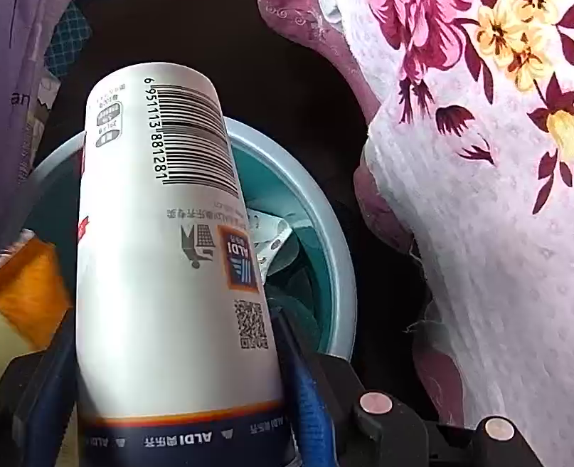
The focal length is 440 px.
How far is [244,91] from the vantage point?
80.2 centimetres

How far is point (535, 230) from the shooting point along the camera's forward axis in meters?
0.170

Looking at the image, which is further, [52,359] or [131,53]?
[131,53]

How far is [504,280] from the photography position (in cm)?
20.4

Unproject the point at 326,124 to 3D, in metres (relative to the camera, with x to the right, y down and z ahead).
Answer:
(0.076, -0.191, 0.766)

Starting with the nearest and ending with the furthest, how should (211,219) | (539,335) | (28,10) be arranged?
1. (211,219)
2. (539,335)
3. (28,10)

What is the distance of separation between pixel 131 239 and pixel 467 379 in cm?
27.3

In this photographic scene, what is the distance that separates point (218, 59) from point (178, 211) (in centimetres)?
81.3

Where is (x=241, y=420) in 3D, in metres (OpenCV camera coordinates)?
(-0.008, 0.038, 0.084)

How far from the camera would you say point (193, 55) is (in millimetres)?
830

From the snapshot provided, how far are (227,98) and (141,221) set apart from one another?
0.761 metres

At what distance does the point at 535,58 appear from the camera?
0.142m

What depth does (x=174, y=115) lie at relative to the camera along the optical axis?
104 millimetres

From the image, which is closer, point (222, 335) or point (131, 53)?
point (222, 335)

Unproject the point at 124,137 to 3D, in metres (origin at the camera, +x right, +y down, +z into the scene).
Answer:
(-0.039, -0.024, 0.099)

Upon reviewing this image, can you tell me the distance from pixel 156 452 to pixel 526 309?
18.2 cm

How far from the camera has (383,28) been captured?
0.861 ft

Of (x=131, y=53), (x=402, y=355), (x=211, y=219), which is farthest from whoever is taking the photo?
(x=131, y=53)

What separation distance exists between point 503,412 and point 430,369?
18.4cm

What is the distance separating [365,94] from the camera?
0.482 meters

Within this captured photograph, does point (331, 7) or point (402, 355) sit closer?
point (331, 7)

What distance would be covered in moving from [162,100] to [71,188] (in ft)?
0.657

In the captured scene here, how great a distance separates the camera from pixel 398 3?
23.0 cm
